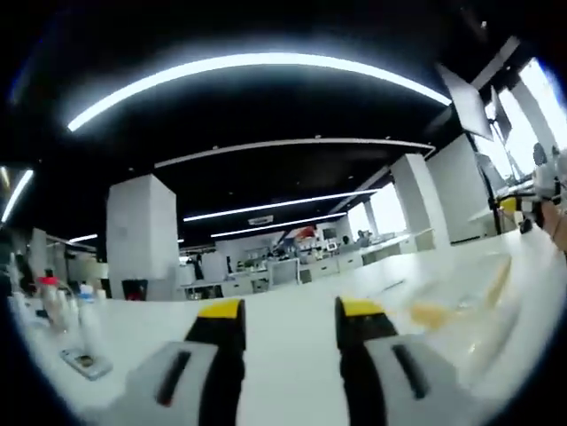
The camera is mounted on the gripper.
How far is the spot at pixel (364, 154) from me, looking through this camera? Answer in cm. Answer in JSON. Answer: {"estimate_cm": 389.1}
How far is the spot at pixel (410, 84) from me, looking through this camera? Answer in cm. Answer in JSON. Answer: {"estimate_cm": 167.7}
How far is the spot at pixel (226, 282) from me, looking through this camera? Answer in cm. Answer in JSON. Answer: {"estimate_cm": 223.0}
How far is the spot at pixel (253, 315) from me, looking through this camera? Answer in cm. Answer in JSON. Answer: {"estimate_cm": 55.6}
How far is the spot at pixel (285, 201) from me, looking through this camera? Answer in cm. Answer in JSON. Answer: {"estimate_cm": 506.9}
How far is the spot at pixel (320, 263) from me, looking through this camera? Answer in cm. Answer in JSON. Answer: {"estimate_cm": 279.9}
